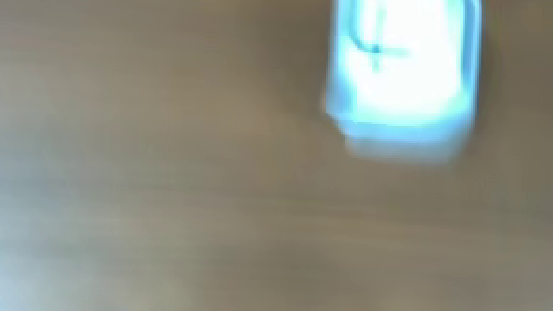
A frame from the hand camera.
Please compute the straight-line distance between point <361, 16> and point <199, 235>. (in mm) Return JSON.
Answer:
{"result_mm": 187}
How far off is point <250, 172> from whoever took this picture in mm? Return JSON.
Answer:
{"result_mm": 451}
the depth at point <325, 203> in mm? Return JSON.
Answer:
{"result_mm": 446}
If I'm looking through this camera, how far away is point <140, 16> in mm? Return JSON.
Answer:
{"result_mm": 495}
Please report the distance between the lens and point <243, 81>. (in mm) Return JSON.
Answer:
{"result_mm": 480}
What's the depth to point <12, 124> in mm? Return JSON.
Answer:
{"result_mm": 450}
